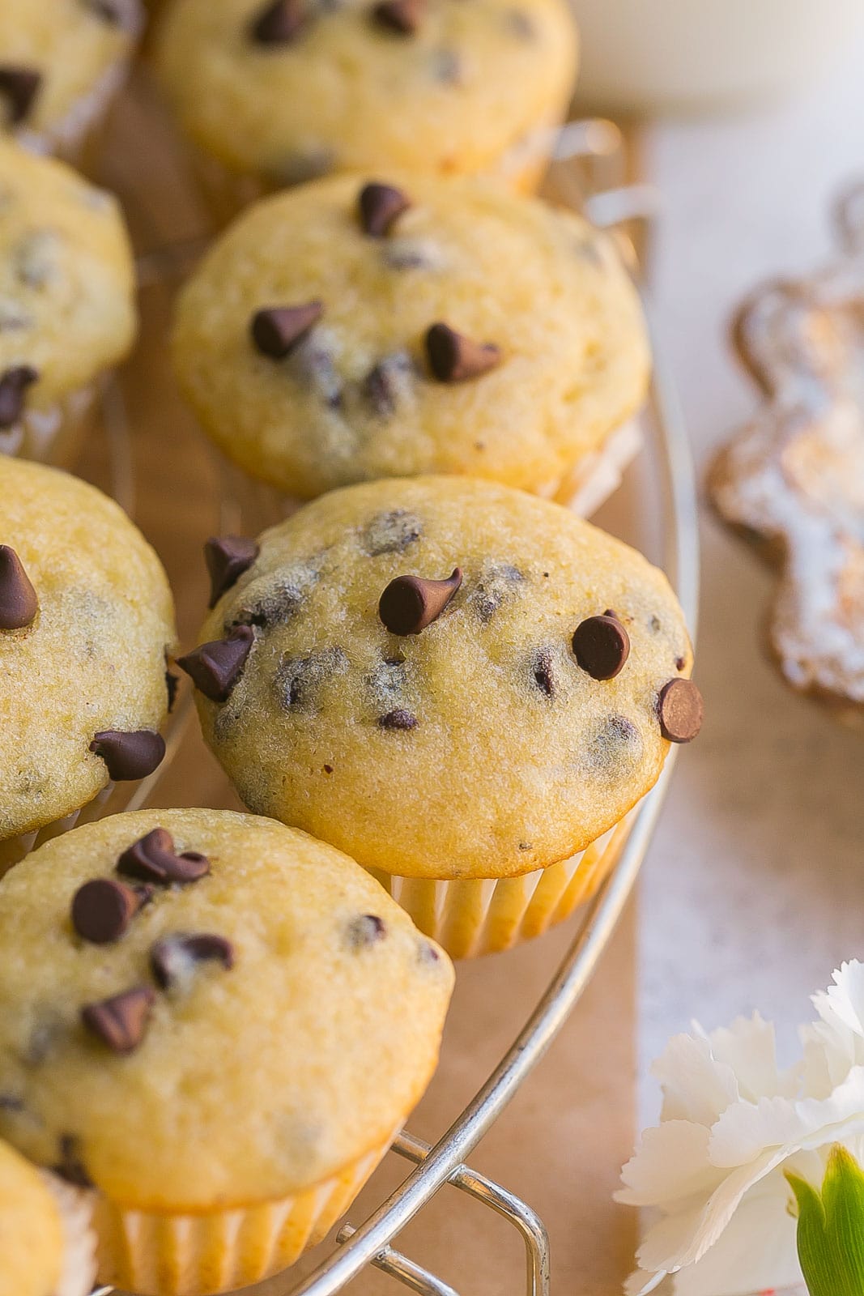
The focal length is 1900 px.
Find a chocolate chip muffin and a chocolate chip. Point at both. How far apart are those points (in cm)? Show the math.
Chocolate chip muffin: pixel (444, 691), depth ≈ 26.3 cm
Chocolate chip: pixel (161, 861), depth ≈ 24.4 cm
Offset across the image ≈ 4.2 cm
Depth offset = 26.3 - 24.4 = 1.9 cm
Total distance = √(offset across the image² + depth offset²) = √(4.2² + 1.9²) = 4.6 cm
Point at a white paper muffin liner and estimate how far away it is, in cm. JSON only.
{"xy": [504, 900], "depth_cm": 28.3}
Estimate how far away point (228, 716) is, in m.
0.272
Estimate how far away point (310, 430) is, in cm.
30.5
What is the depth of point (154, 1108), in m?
0.229
